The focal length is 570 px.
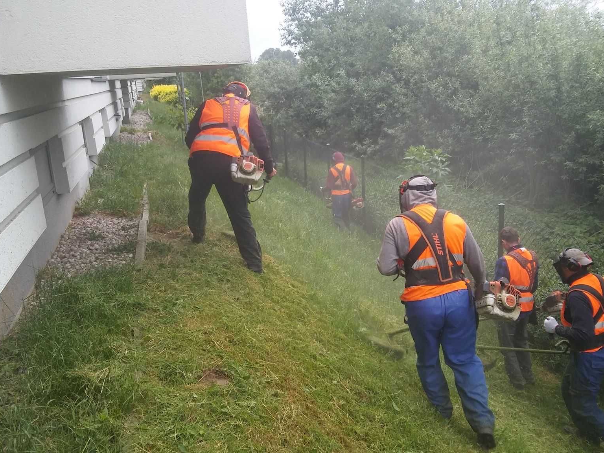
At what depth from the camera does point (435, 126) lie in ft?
47.9

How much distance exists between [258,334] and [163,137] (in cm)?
1383

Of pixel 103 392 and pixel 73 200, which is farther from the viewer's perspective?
pixel 73 200

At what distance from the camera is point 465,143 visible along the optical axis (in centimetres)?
1394

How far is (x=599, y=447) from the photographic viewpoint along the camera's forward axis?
4953 mm

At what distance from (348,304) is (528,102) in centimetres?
781

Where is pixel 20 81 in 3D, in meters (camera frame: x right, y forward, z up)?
(-2.23, 4.60, 1.14)

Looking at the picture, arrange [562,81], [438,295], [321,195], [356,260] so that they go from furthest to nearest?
[321,195] > [562,81] > [356,260] > [438,295]

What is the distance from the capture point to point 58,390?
317cm

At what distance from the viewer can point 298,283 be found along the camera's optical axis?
19.4 ft

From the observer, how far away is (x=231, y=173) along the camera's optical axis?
513 cm

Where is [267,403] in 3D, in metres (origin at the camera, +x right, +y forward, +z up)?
(-0.20, 3.43, -1.05)

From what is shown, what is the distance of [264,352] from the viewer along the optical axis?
4008 millimetres

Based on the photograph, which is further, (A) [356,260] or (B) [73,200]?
(A) [356,260]

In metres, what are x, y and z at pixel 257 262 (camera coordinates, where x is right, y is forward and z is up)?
(-0.43, 5.60, -0.35)

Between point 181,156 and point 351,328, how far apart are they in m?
8.84

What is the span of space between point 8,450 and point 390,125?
47.2ft

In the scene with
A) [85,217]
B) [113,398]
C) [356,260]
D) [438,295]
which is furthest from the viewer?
[356,260]

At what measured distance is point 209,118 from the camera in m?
5.29

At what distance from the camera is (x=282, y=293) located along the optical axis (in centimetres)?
537

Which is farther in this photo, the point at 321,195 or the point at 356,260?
the point at 321,195

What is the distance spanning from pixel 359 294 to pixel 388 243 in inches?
118

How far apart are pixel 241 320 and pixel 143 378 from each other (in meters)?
1.16
